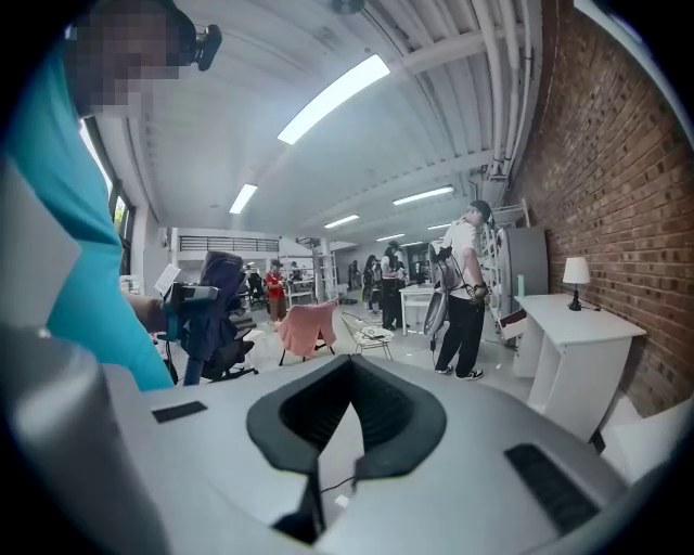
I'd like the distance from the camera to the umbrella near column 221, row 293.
approximately 10.6 inches

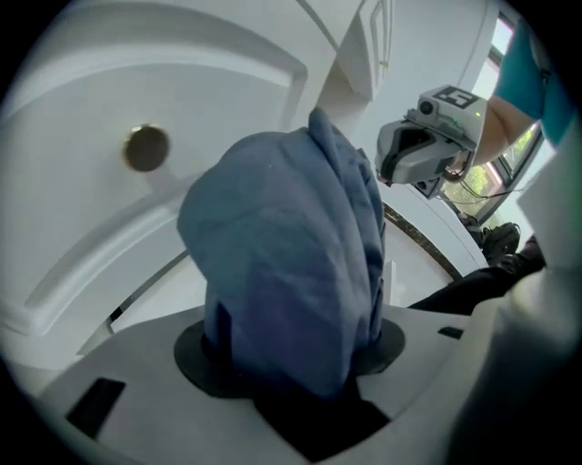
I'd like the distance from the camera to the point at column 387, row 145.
approximately 4.2 inches

